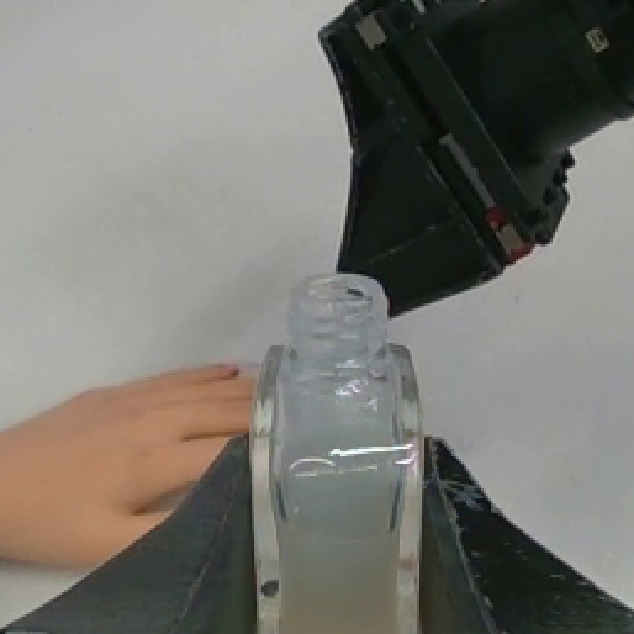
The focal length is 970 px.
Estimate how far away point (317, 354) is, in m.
0.134
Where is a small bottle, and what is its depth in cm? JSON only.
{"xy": [334, 437], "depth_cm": 12.7}
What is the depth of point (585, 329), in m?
0.505
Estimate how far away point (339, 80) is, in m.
0.319
